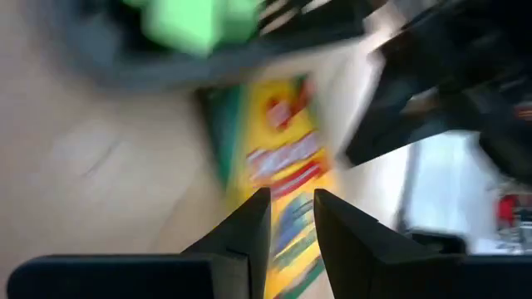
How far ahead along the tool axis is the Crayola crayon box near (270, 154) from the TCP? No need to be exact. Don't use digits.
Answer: two centimetres
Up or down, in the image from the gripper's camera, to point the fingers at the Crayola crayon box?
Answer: up
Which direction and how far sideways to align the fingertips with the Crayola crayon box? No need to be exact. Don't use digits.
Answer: one centimetre left
